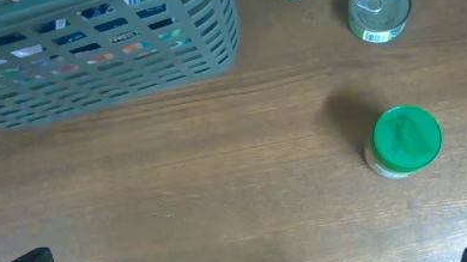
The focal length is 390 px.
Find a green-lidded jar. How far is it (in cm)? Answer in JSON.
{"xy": [404, 144], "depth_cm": 38.3}
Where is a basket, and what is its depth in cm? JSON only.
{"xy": [120, 32], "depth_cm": 31.5}
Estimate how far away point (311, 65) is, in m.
0.503
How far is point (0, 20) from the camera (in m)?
0.243
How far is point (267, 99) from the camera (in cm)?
50.0
